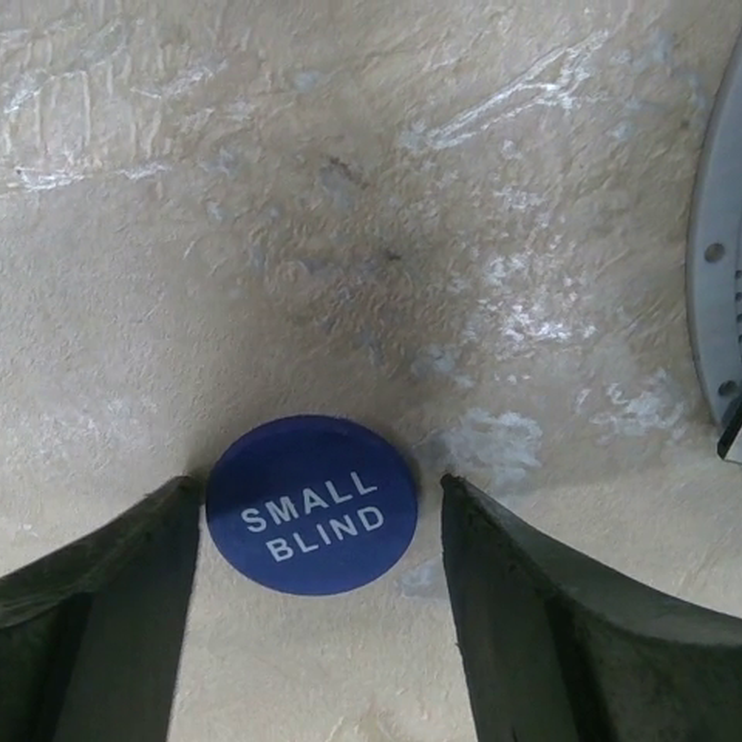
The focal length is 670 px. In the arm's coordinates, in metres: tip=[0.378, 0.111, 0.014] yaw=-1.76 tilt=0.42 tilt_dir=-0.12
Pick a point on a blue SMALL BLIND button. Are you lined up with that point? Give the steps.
Blue SMALL BLIND button: pixel (313, 509)
Where the gripper would land: (319, 499)
Error right in the image ≈ -0.001 m
Error up in the image ≈ 0.000 m
Image right, in the arm's axes = (cos(yaw), sin(yaw)) = (cos(-1.76), sin(-1.76)) = (-0.188, -0.982)
Image up, in the arm's axes = (-sin(yaw), cos(yaw)) = (0.982, -0.188)
Move = error right * image right + error up * image up = -0.001 * (-0.188, -0.982) + 0.000 * (0.982, -0.188) = (0.000, 0.001) m
Goal = tip + move = (0.378, 0.111) + (0.000, 0.001) = (0.378, 0.112) m
Distance to move = sqrt(0.000^2 + 0.001^2) = 0.001 m
Lined up (within 0.02 m)? 0.001 < 0.02, so yes
